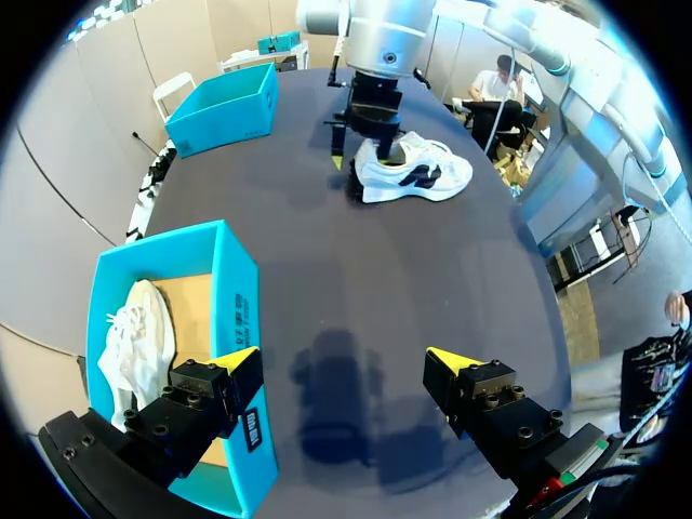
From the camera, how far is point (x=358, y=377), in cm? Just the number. 31.4
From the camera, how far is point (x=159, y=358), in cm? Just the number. 26.2
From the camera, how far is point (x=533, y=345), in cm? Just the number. 32.7
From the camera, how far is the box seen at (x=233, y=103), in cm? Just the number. 42.0
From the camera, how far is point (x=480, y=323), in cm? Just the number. 34.9
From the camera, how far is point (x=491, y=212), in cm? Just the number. 45.6
